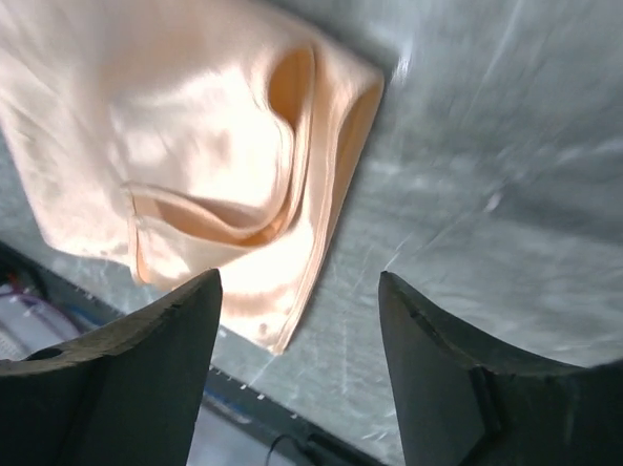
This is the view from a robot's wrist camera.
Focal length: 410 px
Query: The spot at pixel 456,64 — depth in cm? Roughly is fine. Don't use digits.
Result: fourteen centimetres
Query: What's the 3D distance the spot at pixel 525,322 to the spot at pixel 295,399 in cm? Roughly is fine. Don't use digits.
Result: twenty-three centimetres
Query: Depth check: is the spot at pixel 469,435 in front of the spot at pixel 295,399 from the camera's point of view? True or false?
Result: true
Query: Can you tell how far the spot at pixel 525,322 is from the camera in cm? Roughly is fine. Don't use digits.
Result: nineteen centimetres
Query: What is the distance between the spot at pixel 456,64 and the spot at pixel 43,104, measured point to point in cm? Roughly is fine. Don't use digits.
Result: twenty-seven centimetres
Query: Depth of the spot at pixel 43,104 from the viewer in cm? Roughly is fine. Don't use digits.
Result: twenty-eight centimetres
